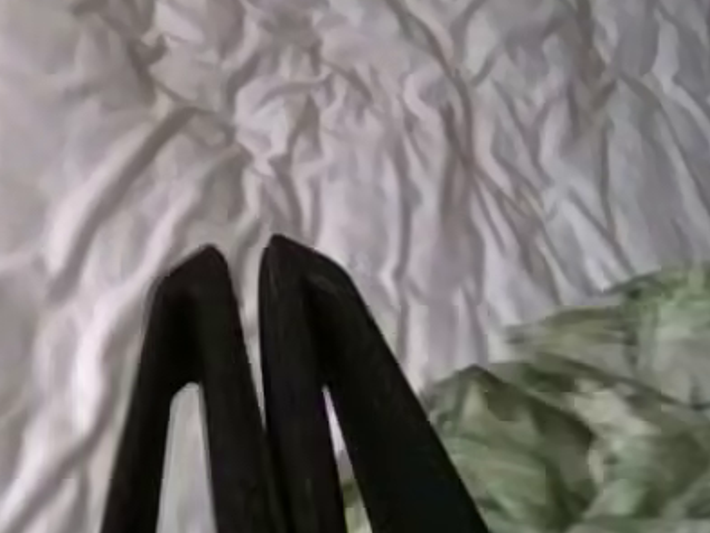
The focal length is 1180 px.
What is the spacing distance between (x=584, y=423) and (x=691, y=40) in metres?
0.427

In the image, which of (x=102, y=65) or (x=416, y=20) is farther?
(x=416, y=20)

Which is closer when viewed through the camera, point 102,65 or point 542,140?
point 102,65

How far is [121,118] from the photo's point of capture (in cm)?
72.6

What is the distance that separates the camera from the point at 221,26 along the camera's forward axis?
0.803m

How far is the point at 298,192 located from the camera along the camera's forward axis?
2.564ft

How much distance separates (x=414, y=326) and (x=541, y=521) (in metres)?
0.150

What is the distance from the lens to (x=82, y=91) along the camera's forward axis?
2.348ft

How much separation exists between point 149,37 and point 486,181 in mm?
265

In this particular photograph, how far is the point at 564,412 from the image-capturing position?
0.762 m

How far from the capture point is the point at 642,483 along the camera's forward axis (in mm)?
758

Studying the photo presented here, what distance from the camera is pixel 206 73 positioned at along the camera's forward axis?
782 millimetres

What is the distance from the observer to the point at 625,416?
78.1cm

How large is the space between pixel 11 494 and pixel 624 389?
0.408 metres

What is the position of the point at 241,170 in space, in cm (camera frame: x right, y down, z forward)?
(-7.7, -6.2, 76.3)

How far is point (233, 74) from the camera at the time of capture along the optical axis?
2.599 ft

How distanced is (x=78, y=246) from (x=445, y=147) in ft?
0.982

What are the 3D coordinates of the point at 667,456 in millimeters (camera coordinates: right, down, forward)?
(194, 123, 785)

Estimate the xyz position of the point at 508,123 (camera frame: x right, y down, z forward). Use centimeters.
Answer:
(10.8, -10.4, 90.4)

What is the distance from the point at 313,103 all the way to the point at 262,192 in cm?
8.7
